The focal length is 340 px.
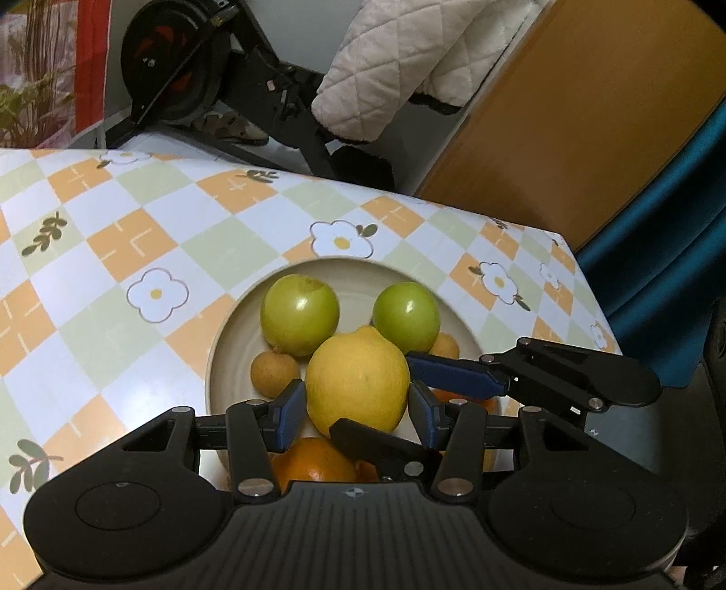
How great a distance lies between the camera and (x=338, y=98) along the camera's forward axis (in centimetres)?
56.6

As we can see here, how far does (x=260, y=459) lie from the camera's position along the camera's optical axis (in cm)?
7.0

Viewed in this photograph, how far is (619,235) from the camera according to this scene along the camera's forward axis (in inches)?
18.52

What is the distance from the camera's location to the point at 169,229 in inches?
9.01

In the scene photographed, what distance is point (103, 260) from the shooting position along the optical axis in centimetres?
19.3

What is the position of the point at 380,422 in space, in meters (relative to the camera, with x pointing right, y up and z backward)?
(0.012, -0.053, -0.149)

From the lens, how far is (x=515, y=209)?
54.5 cm

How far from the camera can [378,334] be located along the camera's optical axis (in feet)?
0.571

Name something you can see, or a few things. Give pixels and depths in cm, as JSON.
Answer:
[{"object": "plate", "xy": [227, 345], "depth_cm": 18.1}]

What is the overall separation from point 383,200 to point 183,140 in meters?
1.023

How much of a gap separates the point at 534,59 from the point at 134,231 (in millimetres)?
537

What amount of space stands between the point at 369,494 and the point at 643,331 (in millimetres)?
650

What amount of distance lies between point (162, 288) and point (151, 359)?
5.2 cm

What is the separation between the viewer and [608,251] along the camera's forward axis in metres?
0.499

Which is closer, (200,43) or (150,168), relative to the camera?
(150,168)

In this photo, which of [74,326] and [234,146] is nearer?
[74,326]

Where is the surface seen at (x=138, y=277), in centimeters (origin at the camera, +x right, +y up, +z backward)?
(-15.0, 2.1, -20.0)

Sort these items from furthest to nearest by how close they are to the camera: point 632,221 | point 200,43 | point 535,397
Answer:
point 200,43
point 632,221
point 535,397
